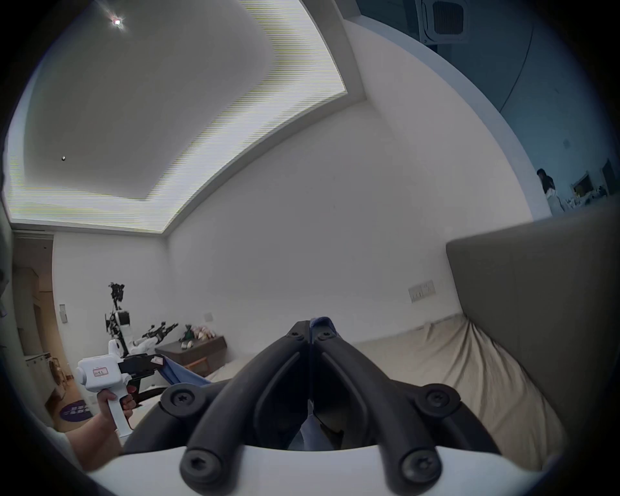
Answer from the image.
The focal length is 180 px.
Q1. Is the spot at pixel (286,355) less than 0.16 ft away from where the picture was taken? Return JSON.
A1. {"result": false}

Q2. Camera distance of the spot at pixel (262,264)? Answer in feet. Return JSON.
A2. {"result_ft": 5}

Q3. I want to know how far the spot at pixel (183,360) is from the camera. Answer in feet. Return JSON.
A3. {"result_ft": 4}

Q4. Looking at this photo, what's the depth of the spot at pixel (298,238)? Answer in feet. Return JSON.
A4. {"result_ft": 5}

